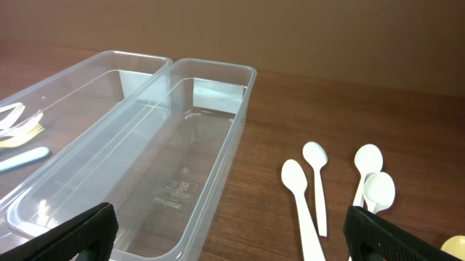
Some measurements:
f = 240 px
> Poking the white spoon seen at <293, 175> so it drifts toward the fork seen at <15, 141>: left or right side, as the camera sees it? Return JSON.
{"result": "right"}
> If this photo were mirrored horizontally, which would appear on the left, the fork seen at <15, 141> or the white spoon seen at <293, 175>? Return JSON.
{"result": "the white spoon"}
